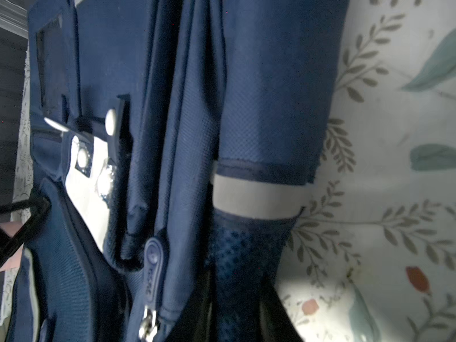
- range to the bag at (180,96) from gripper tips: 0.09 meters
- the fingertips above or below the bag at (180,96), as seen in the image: below
